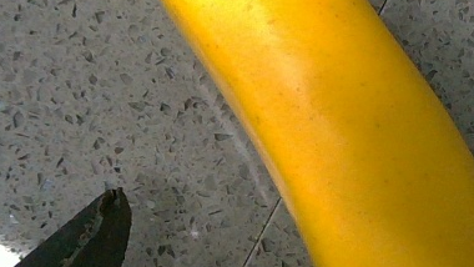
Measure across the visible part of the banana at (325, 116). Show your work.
True size ~ 3.2 cm
Opposite edges: (257, 149), (418, 72)
Size in the image = sqrt((418 - 257)**2 + (149 - 72)**2) = 178 px
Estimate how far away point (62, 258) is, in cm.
7.6
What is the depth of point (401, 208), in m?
0.079
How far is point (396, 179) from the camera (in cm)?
8.0
